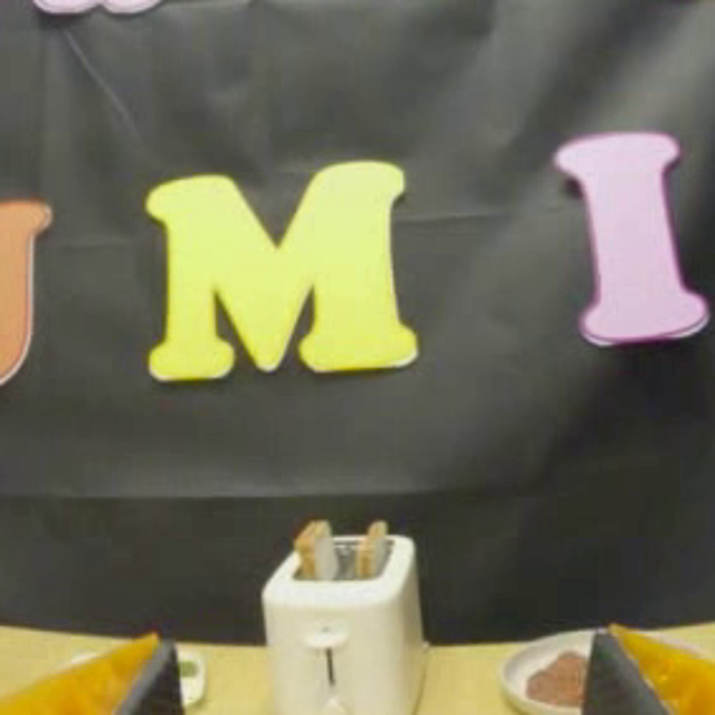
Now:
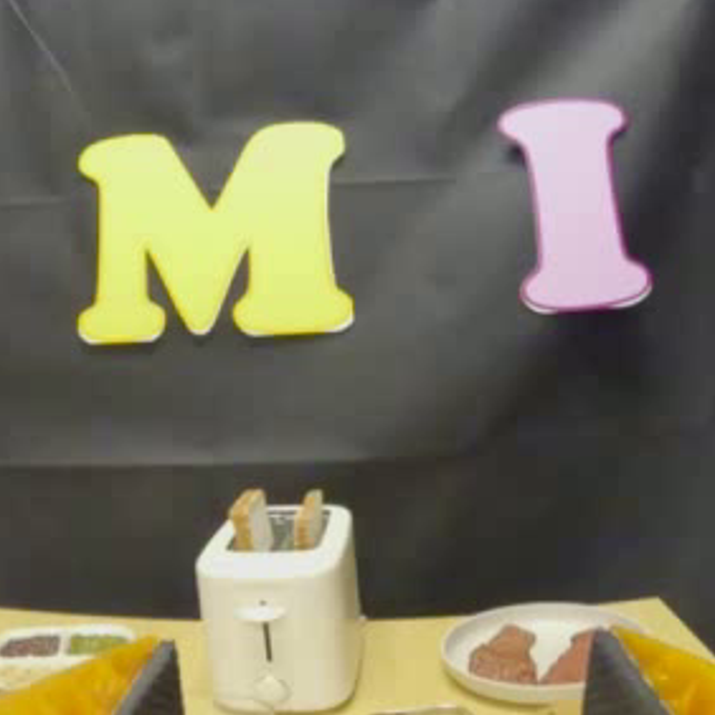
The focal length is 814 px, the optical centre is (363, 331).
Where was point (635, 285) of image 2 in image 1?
[692, 315]
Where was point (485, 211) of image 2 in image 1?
[544, 245]
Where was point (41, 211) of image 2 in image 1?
[112, 252]
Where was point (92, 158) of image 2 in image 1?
[159, 199]
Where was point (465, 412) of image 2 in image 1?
[528, 442]
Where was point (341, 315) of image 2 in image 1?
[404, 350]
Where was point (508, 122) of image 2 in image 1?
[564, 157]
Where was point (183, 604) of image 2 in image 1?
[250, 631]
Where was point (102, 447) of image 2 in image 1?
[172, 480]
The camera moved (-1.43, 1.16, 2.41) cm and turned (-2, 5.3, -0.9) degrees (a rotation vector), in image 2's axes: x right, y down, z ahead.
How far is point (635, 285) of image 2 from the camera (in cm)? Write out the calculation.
In image 1: (692, 315)
Lens distortion: too large to triangulate
Depth by eye ≈ 100.2 cm
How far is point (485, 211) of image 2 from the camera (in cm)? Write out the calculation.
In image 1: (544, 245)
Lens distortion: too large to triangulate
Depth by eye ≈ 102.1 cm
